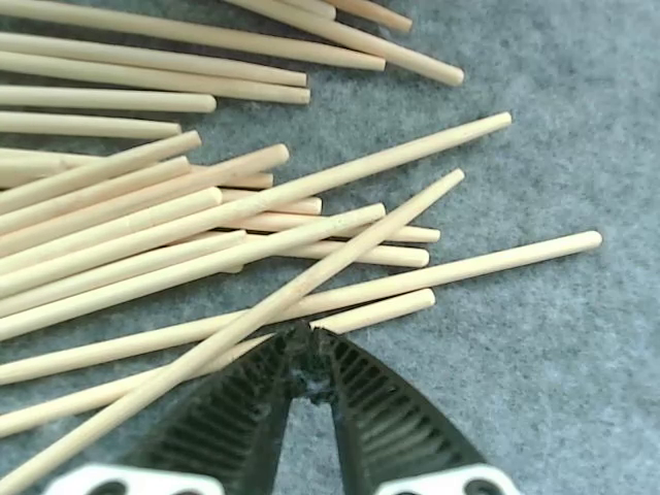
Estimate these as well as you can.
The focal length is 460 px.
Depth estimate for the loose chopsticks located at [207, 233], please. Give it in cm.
13.4 centimeters
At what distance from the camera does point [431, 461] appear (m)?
0.080 meters
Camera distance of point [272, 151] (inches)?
5.3 inches
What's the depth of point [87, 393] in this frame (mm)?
126 millimeters
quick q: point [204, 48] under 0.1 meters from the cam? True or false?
False
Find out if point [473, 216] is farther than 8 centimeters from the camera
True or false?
True
